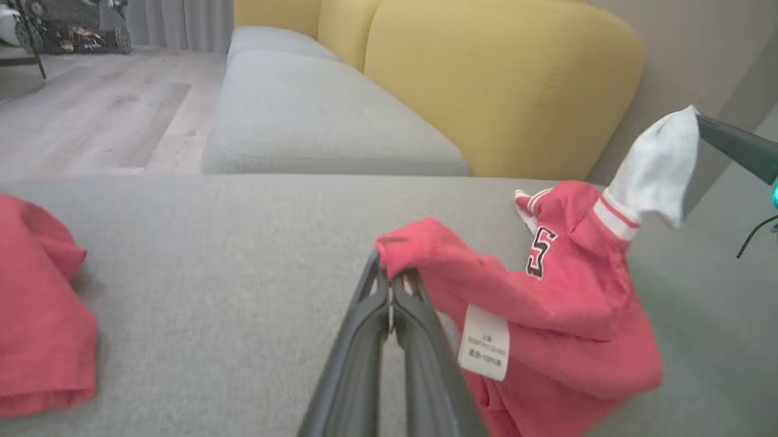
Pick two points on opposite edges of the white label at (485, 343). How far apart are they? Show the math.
Physical size: about 2.5 cm
Opposite edges: (480, 375), (491, 313)
Size in the image = sqrt((491 - 480)^2 + (375 - 313)^2) = 63 px
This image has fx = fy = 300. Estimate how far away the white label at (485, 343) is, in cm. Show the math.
Depth = focal length * physical size / size in the image = 300 * 2.5 / 63 = 11.9 cm
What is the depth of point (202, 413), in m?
0.15
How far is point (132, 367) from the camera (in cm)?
16.3
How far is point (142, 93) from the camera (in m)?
1.60
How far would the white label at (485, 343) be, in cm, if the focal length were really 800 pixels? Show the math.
Depth = focal length * physical size / size in the image = 800 * 2.5 / 63 = 31.7 cm
